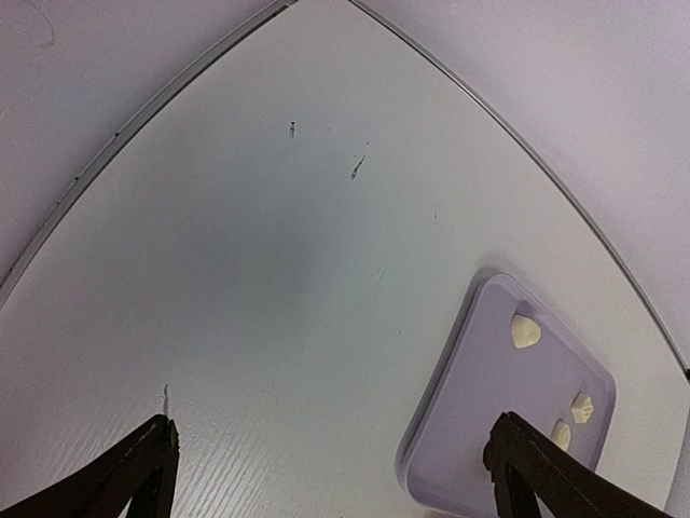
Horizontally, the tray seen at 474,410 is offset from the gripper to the right.
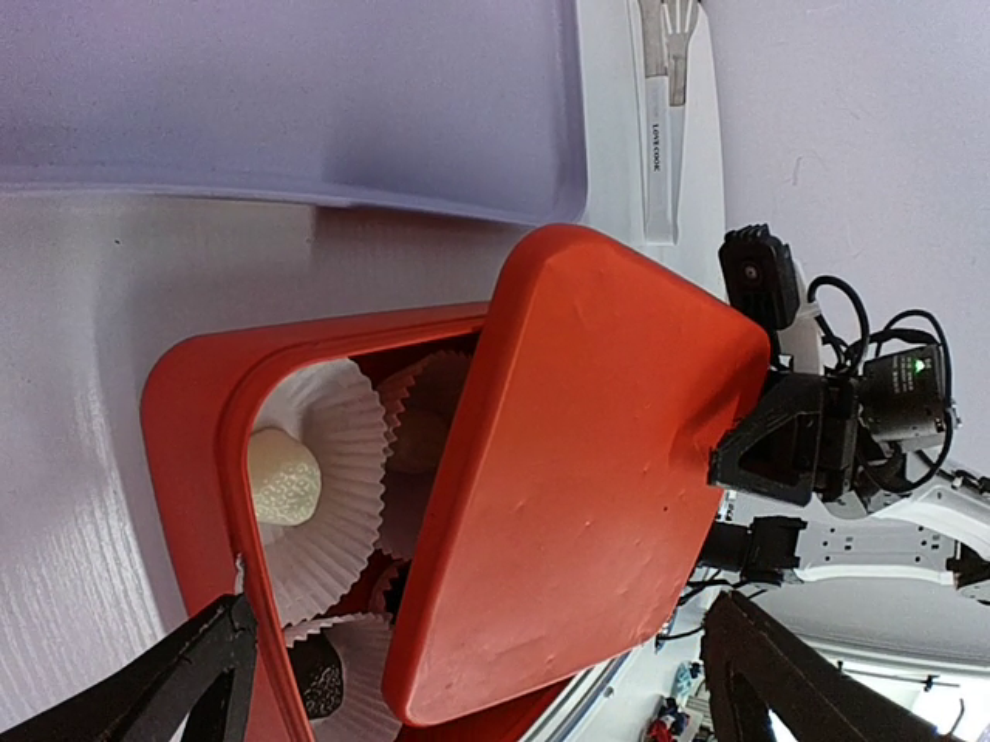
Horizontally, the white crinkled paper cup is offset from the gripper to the left.
